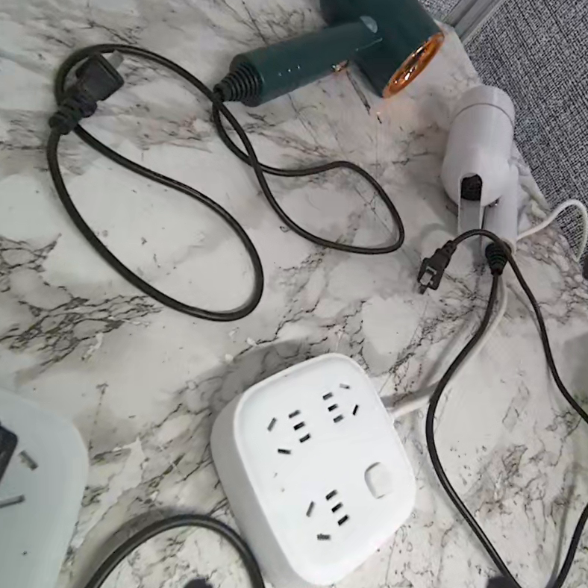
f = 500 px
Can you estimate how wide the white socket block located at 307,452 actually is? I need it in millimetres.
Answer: approx. 97 millimetres
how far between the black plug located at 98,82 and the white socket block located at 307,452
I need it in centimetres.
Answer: approx. 21.3 centimetres
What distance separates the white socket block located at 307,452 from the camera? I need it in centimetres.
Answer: approx. 24.5 centimetres
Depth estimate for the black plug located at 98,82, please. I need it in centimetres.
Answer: approx. 26.7 centimetres
